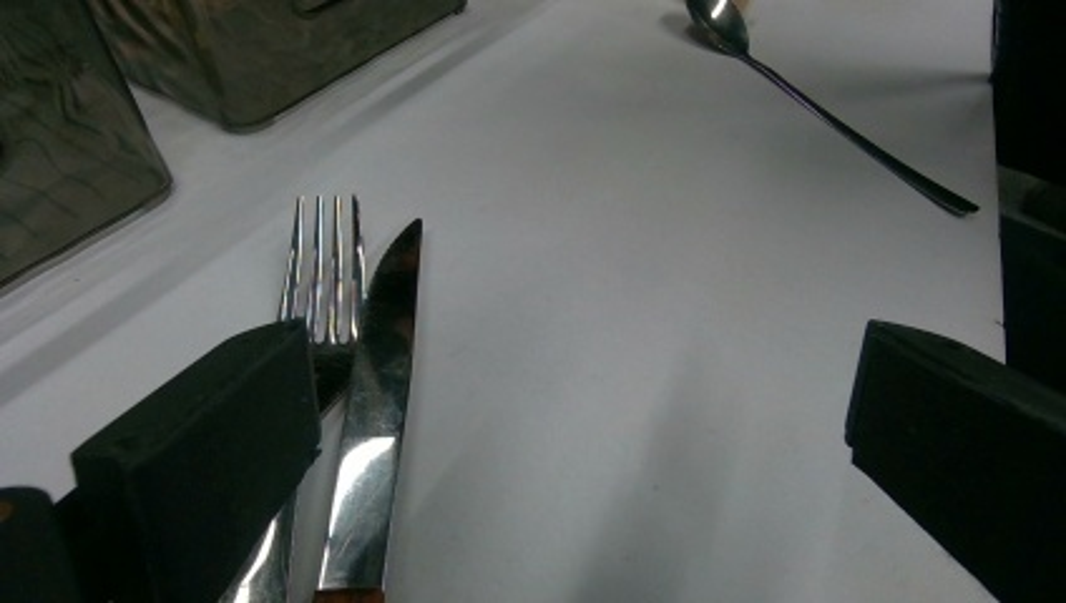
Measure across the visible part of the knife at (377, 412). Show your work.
Actual span ≈ 1.4 cm
Edges: (344, 407), (404, 416)
Apparent span = √((404 − 344)² + (416 − 407)²) = 61 px
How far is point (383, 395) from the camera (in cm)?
13.5
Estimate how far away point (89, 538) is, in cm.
5.4
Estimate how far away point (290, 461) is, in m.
0.08
